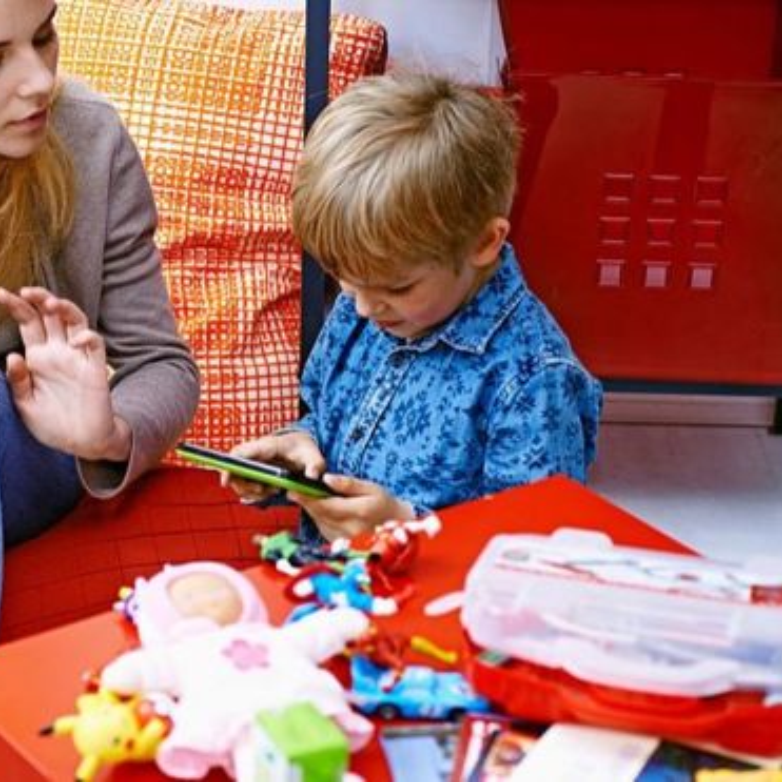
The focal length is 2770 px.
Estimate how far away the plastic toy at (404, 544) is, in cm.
176.0
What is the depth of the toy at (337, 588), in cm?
173.3
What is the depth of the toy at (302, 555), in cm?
179.7
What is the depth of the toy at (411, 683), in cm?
161.5
